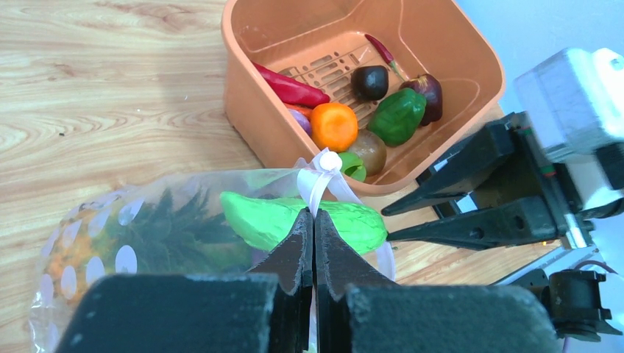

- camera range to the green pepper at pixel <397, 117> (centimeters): 47.8
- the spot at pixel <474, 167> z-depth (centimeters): 19.7
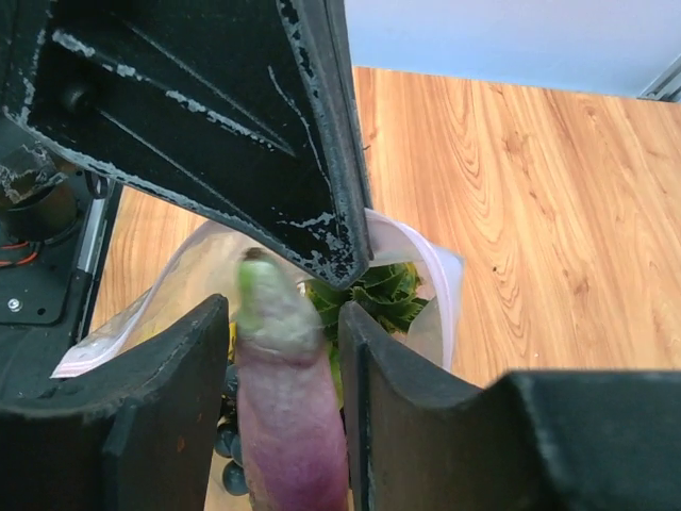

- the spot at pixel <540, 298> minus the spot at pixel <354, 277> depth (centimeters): 35.3
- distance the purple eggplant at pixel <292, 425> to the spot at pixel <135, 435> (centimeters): 6.6
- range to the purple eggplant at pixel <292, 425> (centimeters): 12.3
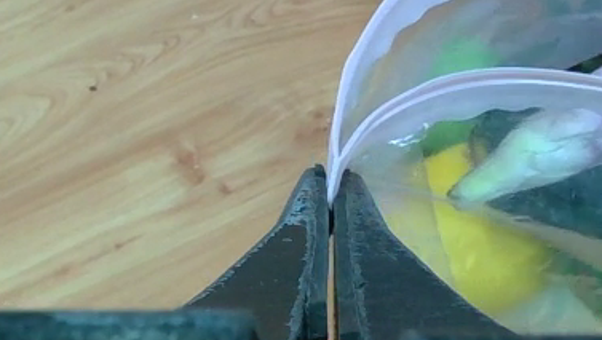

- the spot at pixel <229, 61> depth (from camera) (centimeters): 48.8
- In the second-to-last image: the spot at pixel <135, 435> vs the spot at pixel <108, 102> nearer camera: spot at pixel <135, 435>
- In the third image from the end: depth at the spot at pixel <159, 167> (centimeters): 40.4
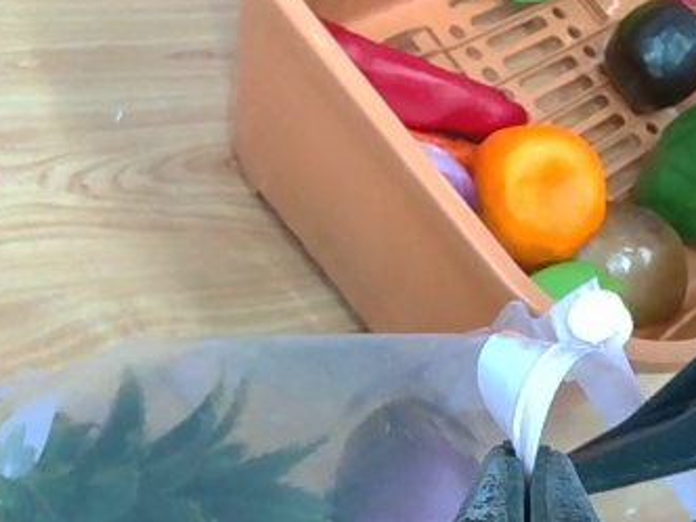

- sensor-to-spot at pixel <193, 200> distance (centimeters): 48.5
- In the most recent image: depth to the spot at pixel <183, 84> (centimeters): 51.3
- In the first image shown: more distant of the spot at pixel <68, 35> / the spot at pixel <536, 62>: spot at pixel <536, 62>
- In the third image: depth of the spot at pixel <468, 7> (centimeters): 15.5
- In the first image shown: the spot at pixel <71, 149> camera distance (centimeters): 37.3
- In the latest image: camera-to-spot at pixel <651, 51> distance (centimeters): 52.0
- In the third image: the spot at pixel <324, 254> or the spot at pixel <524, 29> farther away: spot at pixel <524, 29>
